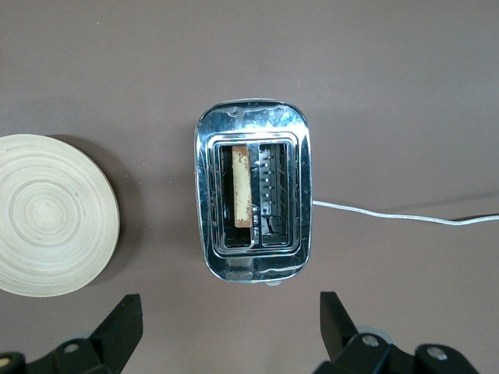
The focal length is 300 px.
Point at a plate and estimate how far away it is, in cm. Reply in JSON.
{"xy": [59, 217], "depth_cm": 56.8}
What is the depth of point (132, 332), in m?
0.140
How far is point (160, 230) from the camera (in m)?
0.593
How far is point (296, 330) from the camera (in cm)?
63.2
